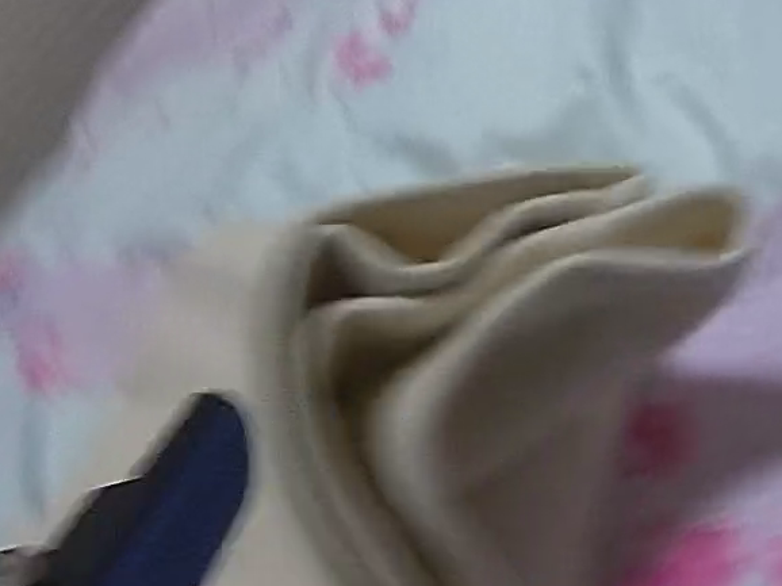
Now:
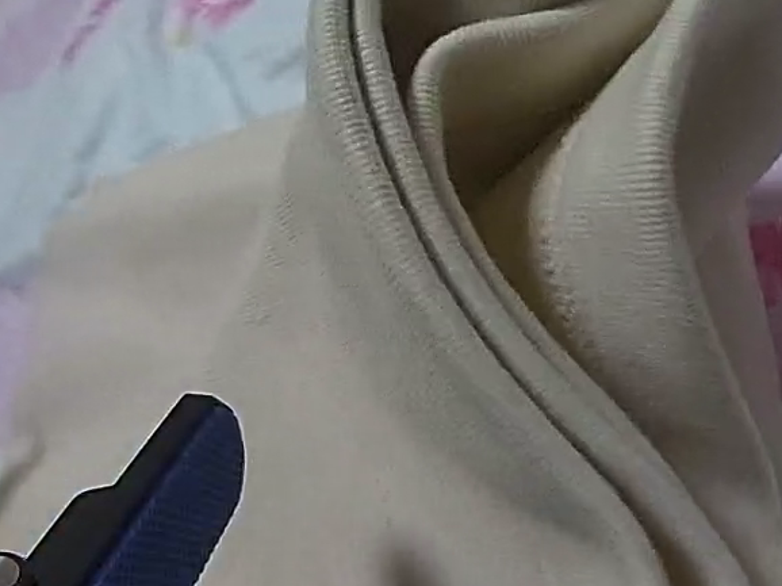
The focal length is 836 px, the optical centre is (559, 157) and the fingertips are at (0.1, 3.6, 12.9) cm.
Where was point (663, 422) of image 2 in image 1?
[435, 557]
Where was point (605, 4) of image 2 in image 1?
[448, 298]
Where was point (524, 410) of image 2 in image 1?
[331, 534]
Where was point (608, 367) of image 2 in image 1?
[404, 518]
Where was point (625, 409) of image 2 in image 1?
[409, 544]
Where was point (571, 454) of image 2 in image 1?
[353, 564]
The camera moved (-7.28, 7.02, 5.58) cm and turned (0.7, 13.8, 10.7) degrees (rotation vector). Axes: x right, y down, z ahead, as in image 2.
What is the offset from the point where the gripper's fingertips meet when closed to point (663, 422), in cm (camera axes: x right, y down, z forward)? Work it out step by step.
In image 1: (435, 557)
Lens distortion: large, but it mostly cancels out here
Without the rotation = (435, 557) rotated by (-0.7, -13.8, -10.7) degrees = (302, 629)
Parallax in x = 302 - 663 = -361 px
Pixels from centre = 302 - 559 = -257 px
Depth = (focal length * move right - pixels from centre * move ahead) / parallax = (836 * (-7.28) - (-257) * 5.58) / (-361) = (-6086.08 - (-1434.06)) / (-361) = -4652.02 / (-361) = 12.9 cm
Right of the camera: about 1.7 cm
Down from the camera: about 4.3 cm
Offset = (right, down, depth) - fingertips = (1.7, 4.3, 12.9) - (0.1, 3.6, 12.9) = (1.6, 0.7, 0.0) cm
Between the fingers? yes
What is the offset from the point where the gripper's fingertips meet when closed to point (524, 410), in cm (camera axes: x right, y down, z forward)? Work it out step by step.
In image 1: (331, 534)
Lens distortion: large, but it mostly cancels out here
Without the rotation = (331, 534) rotated by (-0.7, -13.8, -10.7) degrees = (180, 641)
Parallax in x = 180 - 524 = -344 px
Pixels from centre = 180 - 559 = -379 px
Depth = (focal length * move right - pixels from centre * move ahead) / parallax = (836 * (-7.28) - (-379) * 5.58) / (-344) = (-6086.08 - (-2114.82)) / (-344) = -3971.26 / (-344) = 11.5 cm
Right of the camera = (x - centre x) * depth / focal length = (524 - 559) * 11.5 / 836 = -0.5 cm
Down from the camera = (y - centre y) * depth / focal length = (410 - 157) * 11.5 / 836 = 3.5 cm
Offset = (right, down, depth) - fingertips = (-0.5, 3.5, 11.5) - (0.1, 3.6, 12.9) = (-0.6, -0.1, -1.4) cm
Between the fingers? yes
